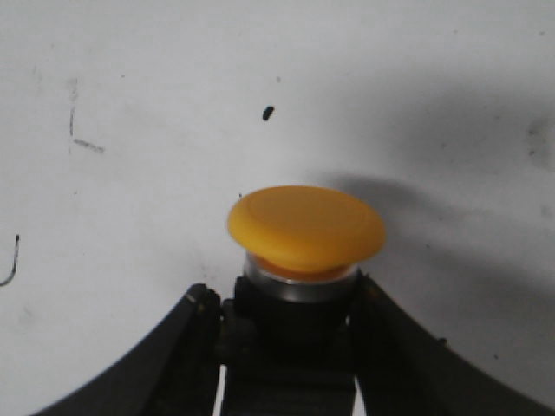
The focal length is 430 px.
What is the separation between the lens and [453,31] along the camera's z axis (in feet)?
0.476

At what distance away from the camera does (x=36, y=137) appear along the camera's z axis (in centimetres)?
20.3

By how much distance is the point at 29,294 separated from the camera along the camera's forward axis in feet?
0.719

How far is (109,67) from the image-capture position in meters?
0.186

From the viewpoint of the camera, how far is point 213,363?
105mm

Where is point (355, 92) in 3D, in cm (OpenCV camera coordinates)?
(2.9, -3.9, 15.7)

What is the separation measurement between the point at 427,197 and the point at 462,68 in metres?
0.045

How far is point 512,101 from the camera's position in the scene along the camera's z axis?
142mm

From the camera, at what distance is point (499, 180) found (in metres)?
0.147

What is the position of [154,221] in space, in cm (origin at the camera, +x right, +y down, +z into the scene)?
(-5.3, 1.0, 19.0)

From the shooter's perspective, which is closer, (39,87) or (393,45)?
(393,45)

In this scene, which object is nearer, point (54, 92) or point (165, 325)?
point (165, 325)

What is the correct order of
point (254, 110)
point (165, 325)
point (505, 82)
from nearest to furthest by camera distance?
1. point (165, 325)
2. point (505, 82)
3. point (254, 110)

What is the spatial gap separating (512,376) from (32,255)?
21.8 cm

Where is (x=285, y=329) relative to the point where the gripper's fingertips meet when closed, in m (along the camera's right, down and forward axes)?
(0.000, 0.000, -0.013)

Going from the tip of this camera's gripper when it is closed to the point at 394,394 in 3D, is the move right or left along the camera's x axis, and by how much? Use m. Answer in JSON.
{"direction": "right", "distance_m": 0.019}

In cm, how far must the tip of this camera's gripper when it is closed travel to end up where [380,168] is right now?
7.0

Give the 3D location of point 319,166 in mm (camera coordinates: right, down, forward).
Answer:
(17, -12, 165)

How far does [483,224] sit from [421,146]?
0.035 meters

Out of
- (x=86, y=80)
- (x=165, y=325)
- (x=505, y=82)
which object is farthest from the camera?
(x=86, y=80)

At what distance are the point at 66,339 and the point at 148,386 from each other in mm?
175

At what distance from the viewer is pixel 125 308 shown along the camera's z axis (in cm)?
20.2

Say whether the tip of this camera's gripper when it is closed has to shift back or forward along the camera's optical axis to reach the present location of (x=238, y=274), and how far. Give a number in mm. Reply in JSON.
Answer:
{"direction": "forward", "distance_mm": 65}

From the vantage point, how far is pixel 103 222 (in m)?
0.199

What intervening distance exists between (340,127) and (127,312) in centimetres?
13.1

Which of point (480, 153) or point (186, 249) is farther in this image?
point (186, 249)
